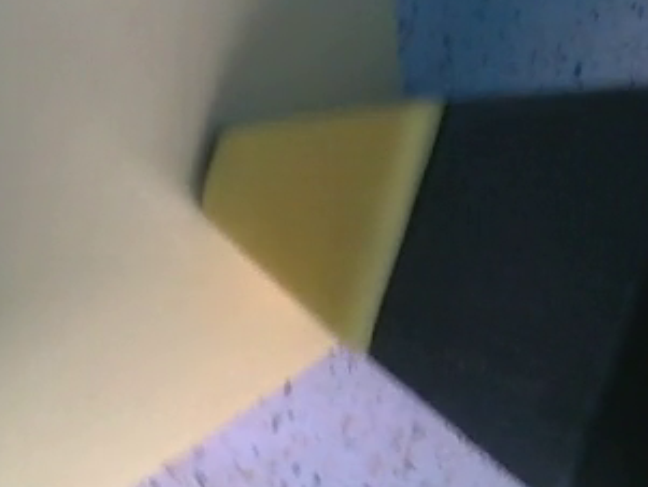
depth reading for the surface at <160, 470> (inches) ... 5.6
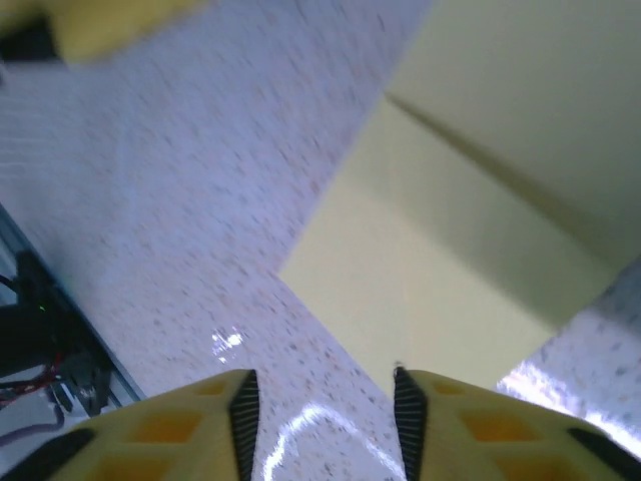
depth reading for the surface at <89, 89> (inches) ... 11.3
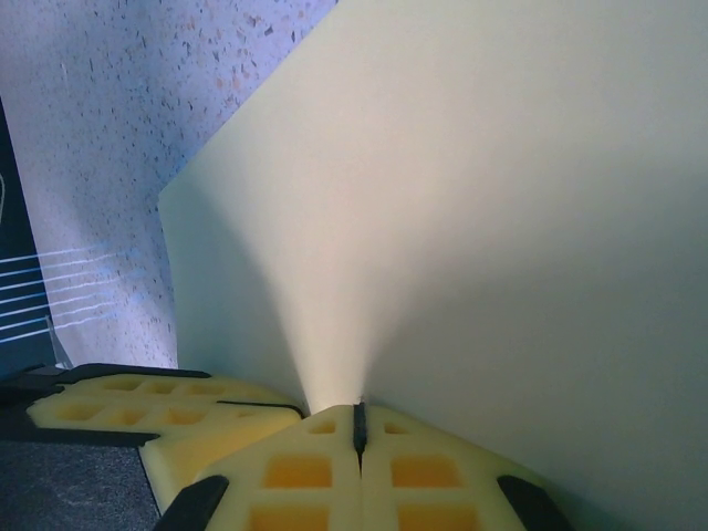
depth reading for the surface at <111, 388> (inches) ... 4.8
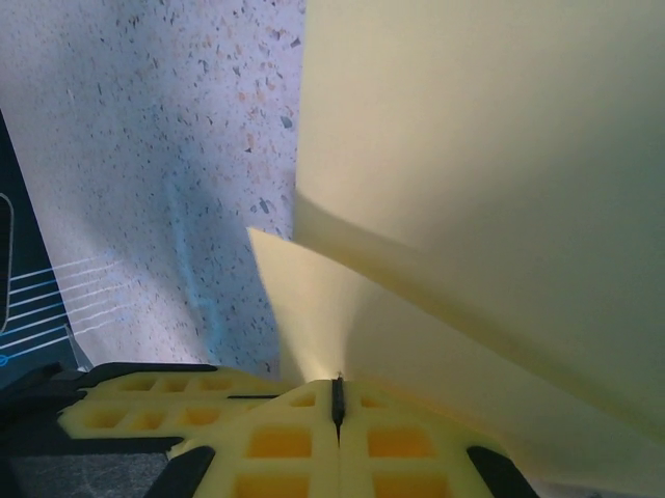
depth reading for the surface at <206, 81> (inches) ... 4.7
